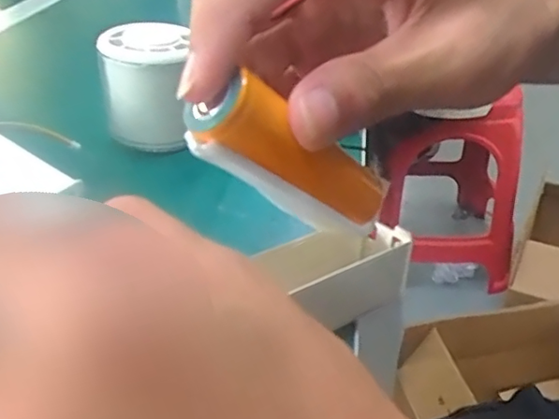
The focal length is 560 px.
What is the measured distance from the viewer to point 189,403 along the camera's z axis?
0.329 feet

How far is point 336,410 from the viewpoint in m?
0.114

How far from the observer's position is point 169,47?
0.986 ft

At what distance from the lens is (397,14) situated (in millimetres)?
169

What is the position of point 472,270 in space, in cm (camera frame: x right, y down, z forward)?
(43.5, 13.8, 125.4)

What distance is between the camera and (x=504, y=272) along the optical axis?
4.148 ft

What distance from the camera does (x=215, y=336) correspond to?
0.345 feet

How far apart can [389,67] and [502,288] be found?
122.6 centimetres

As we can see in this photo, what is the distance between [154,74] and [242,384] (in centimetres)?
22.4

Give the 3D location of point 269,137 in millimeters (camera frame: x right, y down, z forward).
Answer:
(-3, -19, 146)

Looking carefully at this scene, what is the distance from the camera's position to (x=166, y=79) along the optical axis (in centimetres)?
29.6

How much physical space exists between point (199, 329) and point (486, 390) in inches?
38.59

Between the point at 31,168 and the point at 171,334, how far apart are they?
0.204 m

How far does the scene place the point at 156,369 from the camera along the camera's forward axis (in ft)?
0.326

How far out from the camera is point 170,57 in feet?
0.959

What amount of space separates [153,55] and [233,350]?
0.222 meters

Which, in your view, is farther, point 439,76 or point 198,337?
point 439,76

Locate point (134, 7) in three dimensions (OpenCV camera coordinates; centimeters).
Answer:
(-20.6, -28.8, 78.9)

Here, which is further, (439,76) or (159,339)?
(439,76)

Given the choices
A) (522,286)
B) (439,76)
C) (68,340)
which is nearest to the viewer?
(68,340)

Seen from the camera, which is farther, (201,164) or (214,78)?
(201,164)

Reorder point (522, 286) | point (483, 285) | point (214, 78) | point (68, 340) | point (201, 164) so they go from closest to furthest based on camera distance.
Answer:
point (68, 340), point (214, 78), point (201, 164), point (522, 286), point (483, 285)

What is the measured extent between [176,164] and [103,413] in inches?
8.82
